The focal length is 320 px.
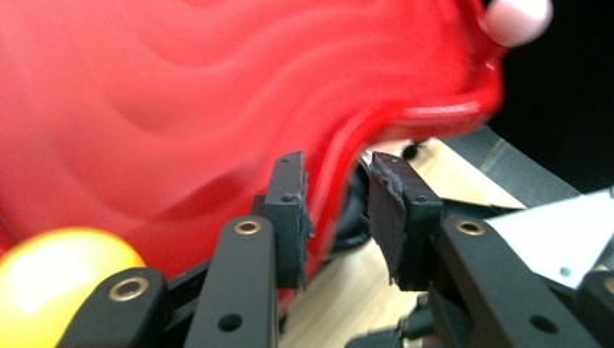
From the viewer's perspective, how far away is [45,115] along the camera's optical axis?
4.52 inches

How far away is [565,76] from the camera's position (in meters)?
1.09

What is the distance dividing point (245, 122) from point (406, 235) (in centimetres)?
10.0

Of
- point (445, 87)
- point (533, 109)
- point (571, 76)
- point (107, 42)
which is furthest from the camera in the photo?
point (533, 109)

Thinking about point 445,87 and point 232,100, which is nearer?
point 232,100

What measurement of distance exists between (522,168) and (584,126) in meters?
0.39

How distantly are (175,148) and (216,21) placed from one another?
6.3 cm

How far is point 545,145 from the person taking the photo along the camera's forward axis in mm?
1296

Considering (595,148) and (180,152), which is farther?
(595,148)

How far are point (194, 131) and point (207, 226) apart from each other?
0.04 meters

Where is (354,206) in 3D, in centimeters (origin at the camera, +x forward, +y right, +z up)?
(37.1, 5.5, -3.8)

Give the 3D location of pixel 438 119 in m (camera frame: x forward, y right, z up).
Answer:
(0.168, 0.070, 0.029)

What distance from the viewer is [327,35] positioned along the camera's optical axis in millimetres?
178

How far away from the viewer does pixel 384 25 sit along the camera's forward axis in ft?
0.64

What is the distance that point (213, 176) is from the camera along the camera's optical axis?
0.14m

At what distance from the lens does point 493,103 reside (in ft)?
0.60

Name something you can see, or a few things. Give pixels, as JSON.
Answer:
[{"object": "yellow ball", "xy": [57, 276]}]

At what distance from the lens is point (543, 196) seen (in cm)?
141.9
